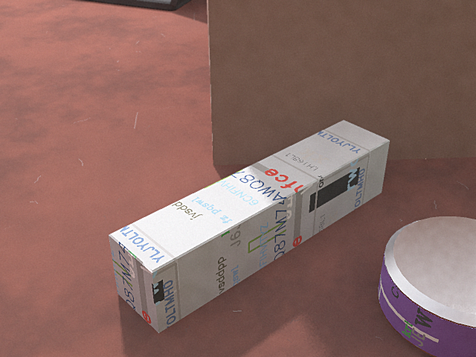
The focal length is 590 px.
Q1. Find the real distance, not the image one, between the box at (244, 222) and the spot at (382, 110). [centimetres] Just the number.
A1. 16.9

Q2. Find the real distance, not the image one, between the spot at (272, 53) and the spot at (333, 115). [centimetres] Just the number.
A2. 6.8

Q3. Find the real distance, not the image one, between the spot at (353, 4) and the spot at (447, 307). [centimetres] Just the number.
A3. 20.8

Q4. Find the real distance, not the image one, between the spot at (283, 207) and the spot at (326, 323). [centimetres] Just the number.
A4. 6.9

Q5. In terms of distance from the camera, does the spot at (382, 110) exceed the box at (244, 222)?
A5. Yes

Q6. If you measured from the camera, would the spot at (283, 207) or the spot at (333, 115) be closer?
A6. spot at (283, 207)

Q7. Verify: the spot at (447, 307) has smaller depth from the camera than the spot at (272, 53).
A7. Yes

Q8. What's the z-distance of the spot at (353, 4) from the camera, in centimetres? Just the number.
A8. 38.7

